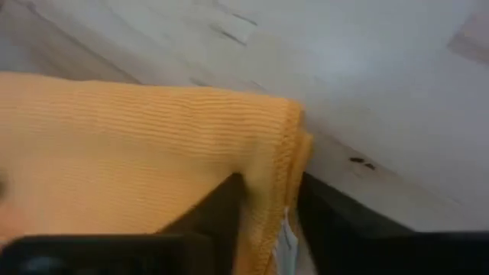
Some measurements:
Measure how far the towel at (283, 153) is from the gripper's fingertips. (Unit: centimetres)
2.7 centimetres
